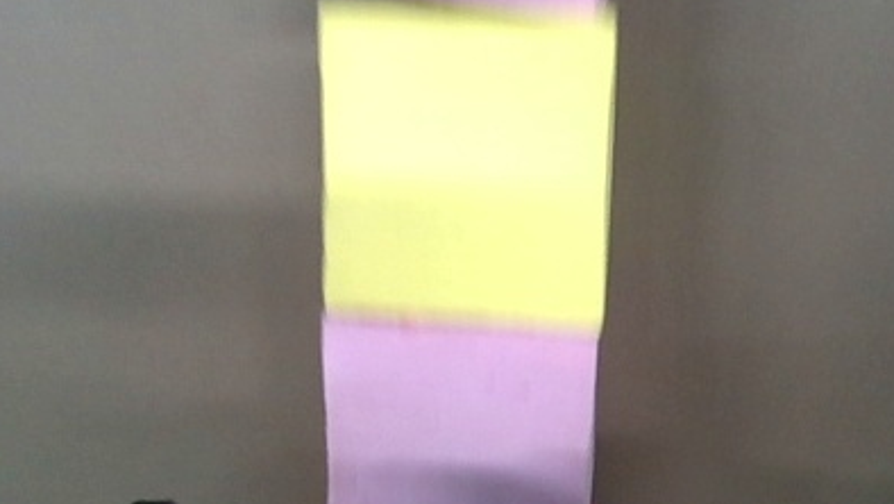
(1) Give the depth of the yellow block relative to the camera. Roughly is fine.
Solution: 17 centimeters
(2) In this image, is the yellow block narrower than 3 centimeters? True or false?
Solution: false
